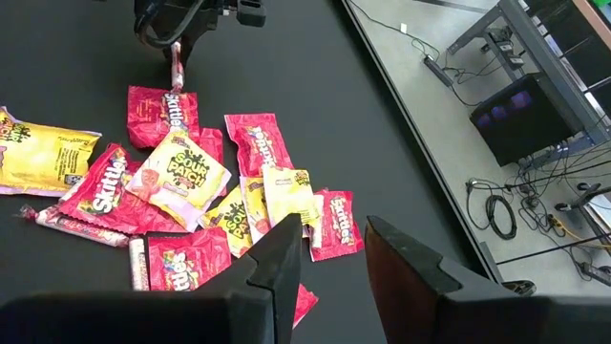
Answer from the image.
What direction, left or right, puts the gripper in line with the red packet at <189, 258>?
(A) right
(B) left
(B)
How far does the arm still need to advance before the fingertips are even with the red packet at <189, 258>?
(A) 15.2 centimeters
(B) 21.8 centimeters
(A)
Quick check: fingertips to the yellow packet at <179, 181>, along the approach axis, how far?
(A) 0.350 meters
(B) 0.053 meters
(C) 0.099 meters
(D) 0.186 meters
(D)
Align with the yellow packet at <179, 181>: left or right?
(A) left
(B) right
(A)
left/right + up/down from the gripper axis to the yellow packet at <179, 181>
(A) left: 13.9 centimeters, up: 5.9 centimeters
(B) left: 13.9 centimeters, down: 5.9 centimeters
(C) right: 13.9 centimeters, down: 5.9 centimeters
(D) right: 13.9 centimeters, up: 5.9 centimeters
(B)
